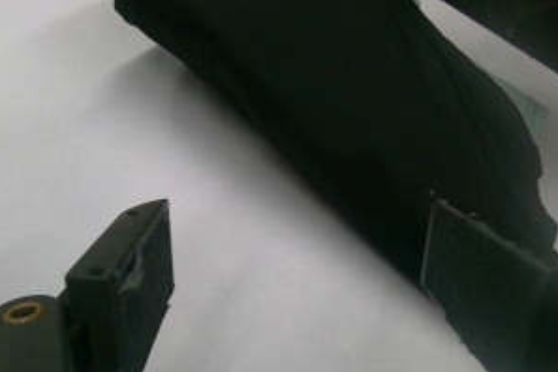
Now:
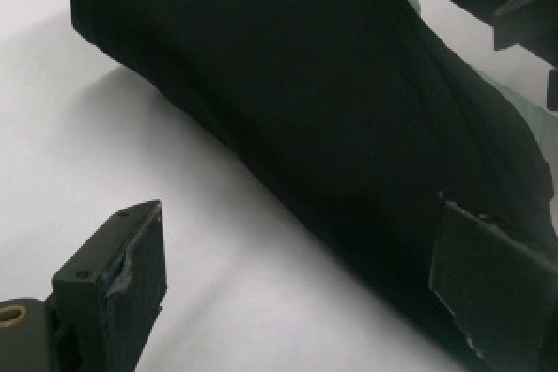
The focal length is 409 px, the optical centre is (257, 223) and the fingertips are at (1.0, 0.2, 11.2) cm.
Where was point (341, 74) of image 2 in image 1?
[349, 54]
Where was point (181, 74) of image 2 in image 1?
[210, 50]
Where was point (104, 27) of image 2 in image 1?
[145, 8]
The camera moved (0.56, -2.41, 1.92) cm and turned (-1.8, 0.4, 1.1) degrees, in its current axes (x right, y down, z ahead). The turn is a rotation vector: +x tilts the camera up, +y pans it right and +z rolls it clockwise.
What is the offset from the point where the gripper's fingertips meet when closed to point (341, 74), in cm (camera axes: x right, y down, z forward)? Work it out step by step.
Match in image 1: (349, 54)
Lens distortion: small
With the camera's turn undone = (349, 54) rotated by (1.8, -0.4, -1.1) degrees = (344, 37)
Parallax in y = 37 - 74 = -37 px
Pixels from centre = 37 - 223 = -186 px
Depth = (focal length * move down - pixels from centre * move ahead) / parallax = (409 * (-2.41) - (-186) * 1.92) / (-37) = (-985.69 - (-357.12)) / (-37) = -628.57 / (-37) = 17.0 cm
Right of the camera = (x - centre x) * depth / focal length = (341 - 257) * 17.0 / 409 = 3.5 cm
Down from the camera = (y - centre y) * depth / focal length = (74 - 223) * 17.0 / 409 = -6.2 cm
Offset = (right, down, depth) - fingertips = (3.5, -6.2, 17.0) - (1.0, 0.2, 11.2) = (2.5, -6.4, 5.8) cm
Would closing now pinch that exact spot? no
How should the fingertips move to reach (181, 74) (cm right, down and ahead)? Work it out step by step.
Match in image 1: (210, 50)
Lens distortion: small
With the camera's turn undone = (210, 50) rotated by (1.8, -0.4, -1.1) degrees = (203, 35)
Parallax in y = 35 - 74 = -39 px
Pixels from centre = 35 - 223 = -188 px
Depth = (focal length * move down - pixels from centre * move ahead) / parallax = (409 * (-2.41) - (-188) * 1.92) / (-39) = (-985.69 - (-360.96)) / (-39) = -624.73 / (-39) = 16.0 cm
Right of the camera = (x - centre x) * depth / focal length = (181 - 257) * 16.0 / 409 = -3.0 cm
Down from the camera = (y - centre y) * depth / focal length = (74 - 223) * 16.0 / 409 = -5.8 cm
Offset = (right, down, depth) - fingertips = (-3.0, -5.8, 16.0) - (1.0, 0.2, 11.2) = (-4.0, -6.0, 4.8) cm
Would closing now pinch that exact spot? no
